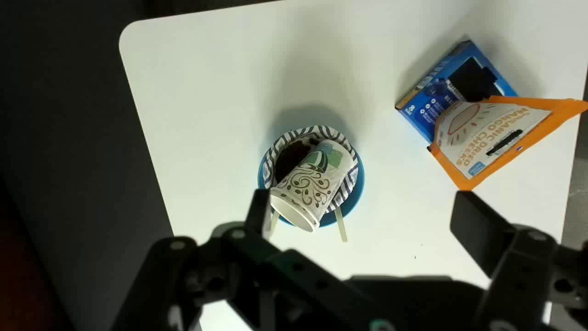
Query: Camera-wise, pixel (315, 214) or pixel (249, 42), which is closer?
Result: Pixel (315, 214) is the nearer one.
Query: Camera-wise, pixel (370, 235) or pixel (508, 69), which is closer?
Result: Pixel (508, 69) is the nearer one.
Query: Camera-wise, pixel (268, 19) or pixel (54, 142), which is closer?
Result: Pixel (268, 19) is the nearer one.
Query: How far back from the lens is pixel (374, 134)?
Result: Depth: 59.6cm.
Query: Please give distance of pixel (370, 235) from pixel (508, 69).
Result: 37.8cm or so.
